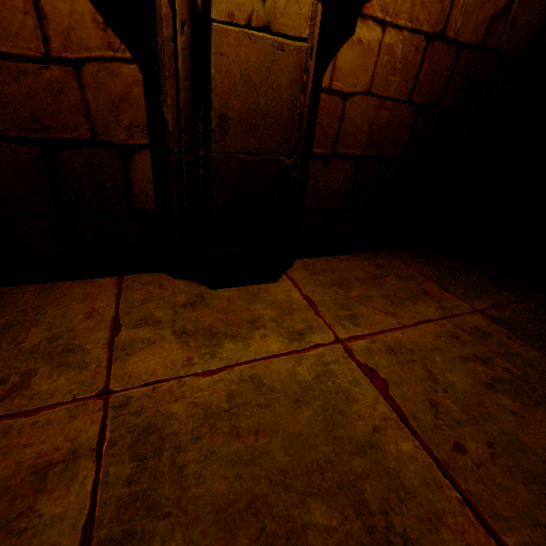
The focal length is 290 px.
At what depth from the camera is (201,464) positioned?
96 centimetres

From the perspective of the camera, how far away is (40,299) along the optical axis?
1.61 metres

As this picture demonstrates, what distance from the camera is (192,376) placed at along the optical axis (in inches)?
49.6

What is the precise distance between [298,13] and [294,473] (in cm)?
185

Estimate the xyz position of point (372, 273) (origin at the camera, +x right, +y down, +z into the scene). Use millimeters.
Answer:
(781, 2, 2251)

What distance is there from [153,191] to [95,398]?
3.67ft

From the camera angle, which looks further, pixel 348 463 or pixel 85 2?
pixel 85 2

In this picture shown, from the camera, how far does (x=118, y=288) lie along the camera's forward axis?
1760mm

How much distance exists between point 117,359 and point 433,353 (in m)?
1.56

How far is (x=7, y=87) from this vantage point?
1271 mm

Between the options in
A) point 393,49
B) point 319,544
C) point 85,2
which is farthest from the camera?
point 393,49

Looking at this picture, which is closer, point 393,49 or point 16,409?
point 16,409

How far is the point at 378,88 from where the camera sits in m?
1.87

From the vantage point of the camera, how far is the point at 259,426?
1093 mm

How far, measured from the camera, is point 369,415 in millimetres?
1175

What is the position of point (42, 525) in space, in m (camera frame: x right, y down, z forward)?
(-0.62, 0.68, 0.80)

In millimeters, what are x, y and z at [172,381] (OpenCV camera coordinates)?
(-423, 457, 1227)

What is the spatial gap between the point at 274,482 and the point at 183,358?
65cm

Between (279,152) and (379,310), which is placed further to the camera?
(379,310)

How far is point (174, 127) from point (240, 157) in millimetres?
365

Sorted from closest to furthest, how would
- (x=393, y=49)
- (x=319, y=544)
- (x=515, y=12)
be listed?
1. (x=319, y=544)
2. (x=393, y=49)
3. (x=515, y=12)

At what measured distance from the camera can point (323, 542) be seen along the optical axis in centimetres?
82

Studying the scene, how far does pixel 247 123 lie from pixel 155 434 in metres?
1.40
